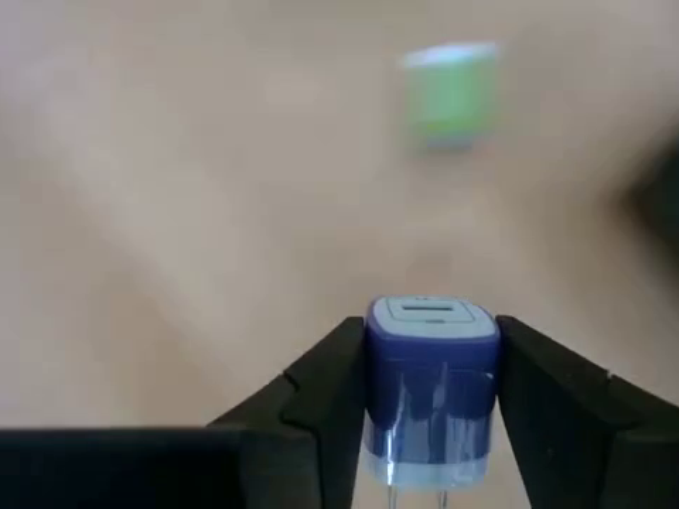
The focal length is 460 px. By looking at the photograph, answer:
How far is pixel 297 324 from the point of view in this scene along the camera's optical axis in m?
0.204

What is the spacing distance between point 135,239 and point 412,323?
0.151m

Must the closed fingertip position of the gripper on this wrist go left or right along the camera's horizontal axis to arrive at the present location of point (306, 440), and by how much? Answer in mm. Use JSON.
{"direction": "left", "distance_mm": 25}

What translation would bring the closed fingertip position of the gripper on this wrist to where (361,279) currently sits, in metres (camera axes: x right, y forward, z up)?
(-0.011, 0.097, 0.008)

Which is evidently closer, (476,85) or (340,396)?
(340,396)

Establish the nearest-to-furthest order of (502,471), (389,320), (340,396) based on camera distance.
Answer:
(340,396) < (389,320) < (502,471)

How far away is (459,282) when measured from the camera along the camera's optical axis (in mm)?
205

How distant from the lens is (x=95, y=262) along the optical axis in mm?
203

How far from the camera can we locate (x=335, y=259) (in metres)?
0.205

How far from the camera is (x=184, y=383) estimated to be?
20.3 cm

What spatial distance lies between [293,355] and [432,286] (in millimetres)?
69

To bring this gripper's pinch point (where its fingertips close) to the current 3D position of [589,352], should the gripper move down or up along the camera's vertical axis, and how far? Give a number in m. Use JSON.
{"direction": "down", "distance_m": 0.027}

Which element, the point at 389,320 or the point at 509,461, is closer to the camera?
the point at 389,320

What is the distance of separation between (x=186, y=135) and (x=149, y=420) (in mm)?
123

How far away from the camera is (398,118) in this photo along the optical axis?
0.679 ft

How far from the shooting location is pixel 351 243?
205 mm

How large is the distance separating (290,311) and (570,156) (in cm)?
14.9

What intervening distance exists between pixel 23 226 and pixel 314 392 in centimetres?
18.8

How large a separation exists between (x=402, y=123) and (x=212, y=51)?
88 mm

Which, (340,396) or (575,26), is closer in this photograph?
(340,396)

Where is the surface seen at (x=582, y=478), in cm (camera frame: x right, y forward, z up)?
(3.5, 6.3, -3.2)

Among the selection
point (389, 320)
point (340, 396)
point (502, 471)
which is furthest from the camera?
point (502, 471)

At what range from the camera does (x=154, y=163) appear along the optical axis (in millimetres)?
205

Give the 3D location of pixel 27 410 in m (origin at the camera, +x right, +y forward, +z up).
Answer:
(-0.128, 0.201, -0.065)

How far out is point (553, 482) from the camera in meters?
0.071

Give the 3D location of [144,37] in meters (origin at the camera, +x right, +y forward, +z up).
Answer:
(-0.083, 0.206, 0.093)

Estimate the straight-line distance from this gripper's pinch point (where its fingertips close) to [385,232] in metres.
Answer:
0.102
